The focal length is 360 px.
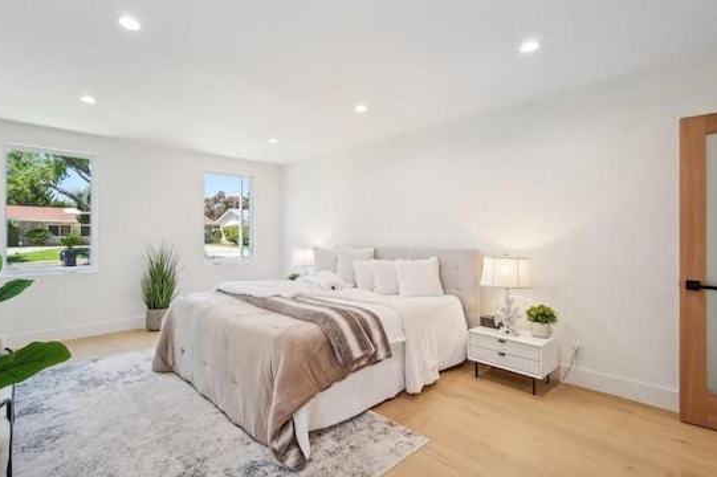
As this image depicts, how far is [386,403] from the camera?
2776 mm

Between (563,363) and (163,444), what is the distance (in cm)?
316

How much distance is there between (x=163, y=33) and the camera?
2113 millimetres

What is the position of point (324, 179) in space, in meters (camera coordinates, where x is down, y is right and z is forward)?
(-0.93, -0.56, 5.53)

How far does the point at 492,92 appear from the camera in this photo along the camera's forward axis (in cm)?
315

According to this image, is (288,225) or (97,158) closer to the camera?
(97,158)

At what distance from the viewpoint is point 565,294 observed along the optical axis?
3222mm

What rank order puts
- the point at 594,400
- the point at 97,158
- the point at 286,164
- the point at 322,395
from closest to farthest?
the point at 322,395 → the point at 594,400 → the point at 97,158 → the point at 286,164

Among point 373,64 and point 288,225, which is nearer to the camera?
point 373,64

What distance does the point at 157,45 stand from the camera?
224cm

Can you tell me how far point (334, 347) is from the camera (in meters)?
2.36

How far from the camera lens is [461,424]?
2.48 metres

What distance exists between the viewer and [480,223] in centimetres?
375

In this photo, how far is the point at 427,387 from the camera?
3.07m

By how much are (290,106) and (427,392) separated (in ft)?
9.33

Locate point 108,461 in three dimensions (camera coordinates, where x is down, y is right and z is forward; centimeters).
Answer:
(127, -144, 199)

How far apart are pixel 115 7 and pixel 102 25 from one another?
0.84ft

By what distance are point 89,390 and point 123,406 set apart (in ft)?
1.69

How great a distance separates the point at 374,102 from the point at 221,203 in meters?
3.44

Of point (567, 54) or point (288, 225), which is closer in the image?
point (567, 54)

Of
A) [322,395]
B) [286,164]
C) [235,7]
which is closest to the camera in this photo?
[235,7]

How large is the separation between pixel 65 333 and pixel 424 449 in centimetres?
437

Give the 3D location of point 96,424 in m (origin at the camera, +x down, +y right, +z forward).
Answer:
(1.26, -1.79, 2.36)
